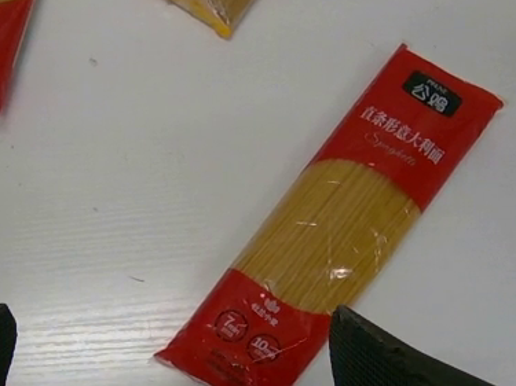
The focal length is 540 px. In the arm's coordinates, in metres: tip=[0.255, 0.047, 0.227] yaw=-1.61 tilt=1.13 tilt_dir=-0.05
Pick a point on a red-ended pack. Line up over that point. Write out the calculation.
Red-ended pack: at (362, 193)
Spot straight below the gripper: (174, 356)
Offset right in the image ~ 0.123 m
Offset up in the image ~ 0.108 m
Image right, in the arm's axes = (cos(yaw), sin(yaw)) = (cos(-1.61), sin(-1.61)) = (-0.039, -0.999)
Image up, in the arm's axes = (-sin(yaw), cos(yaw)) = (0.999, -0.039)
Move = offset right * image right + offset up * image up = 0.123 * (-0.039, -0.999) + 0.108 * (0.999, -0.039) = (0.103, -0.127) m
Goal = tip + move = (0.255, 0.047) + (0.103, -0.127) = (0.358, -0.080) m
Length of the move = sqrt(0.103**2 + (-0.127)**2) = 0.164 m
Lined up before the move (within 0.02 m)? 0.164 >= 0.02, so no
